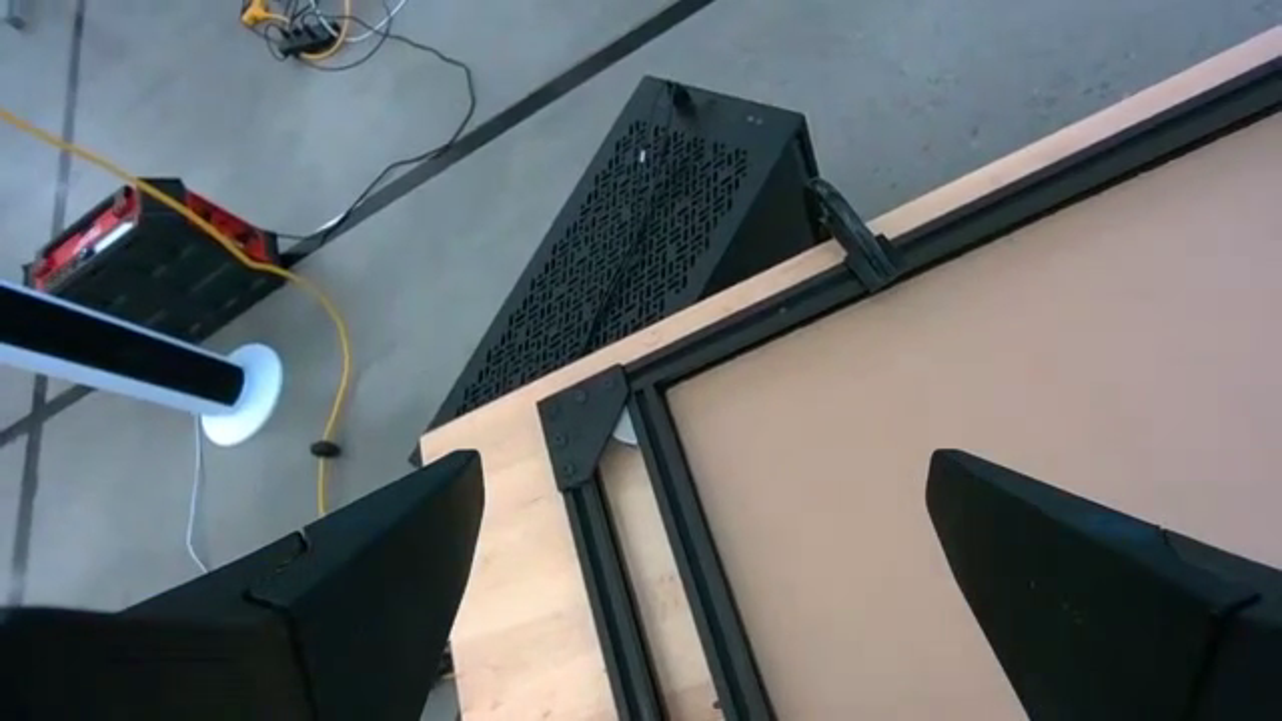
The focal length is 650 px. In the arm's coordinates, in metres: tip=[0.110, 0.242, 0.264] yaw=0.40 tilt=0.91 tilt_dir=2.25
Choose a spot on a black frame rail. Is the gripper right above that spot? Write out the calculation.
Black frame rail: at (1244, 101)
Where the gripper would land: (842, 639)
Offset right in the image: about 0.227 m
Offset up in the image: about 0.228 m
Image right, in the arm's axes = (cos(yaw), sin(yaw)) = (cos(0.40), sin(0.40)) = (0.921, 0.389)
Image up, in the arm's axes = (-sin(yaw), cos(yaw)) = (-0.389, 0.921)
Move = offset right * image right + offset up * image up = 0.227 * (0.921, 0.389) + 0.228 * (-0.389, 0.921) = (0.120, 0.298) m
Goal = tip + move = (0.110, 0.242) + (0.120, 0.298) = (0.230, 0.540) m
Distance to move = sqrt(0.120^2 + 0.298^2) = 0.321 m
Lined up (within 0.02 m)? 0.321 >= 0.02, so no
